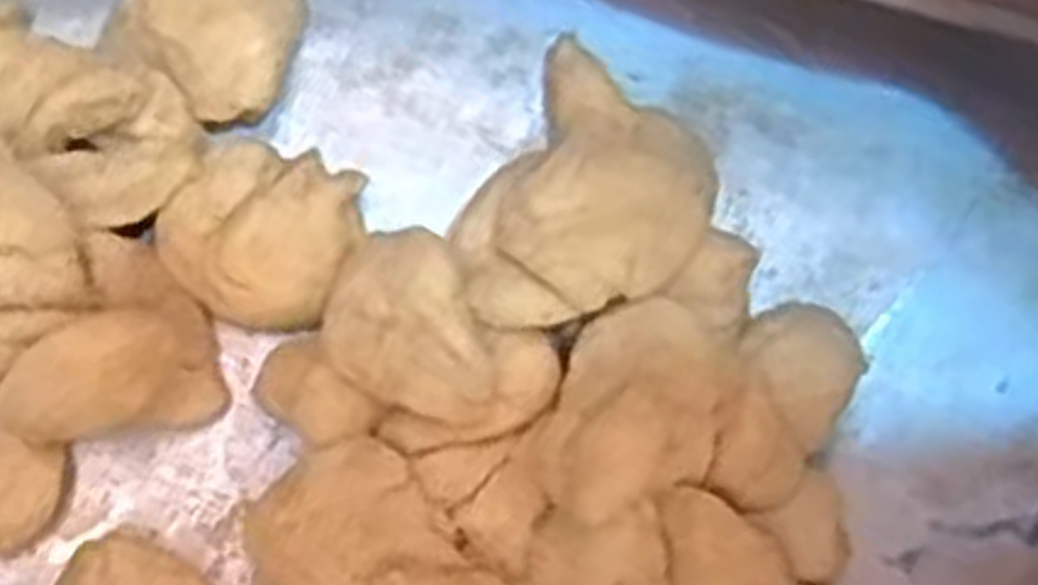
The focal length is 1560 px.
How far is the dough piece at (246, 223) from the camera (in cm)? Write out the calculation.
Opposite edges: (153, 231), (365, 231)
Actual span ≈ 5.0 cm
Apparent span = 365 - 153 = 212 px
Depth = focal length × actual span / apparent span = 1560 × 5.0 / 212 = 36.8 cm
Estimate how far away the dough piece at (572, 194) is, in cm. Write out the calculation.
Opposite edges: (607, 71), (476, 315)
Actual span ≈ 6.5 cm
Apparent span = √((607 - 476)² + (315 - 71)²) = 277 px
Depth = focal length × actual span / apparent span = 1560 × 6.5 / 277 = 36.6 cm
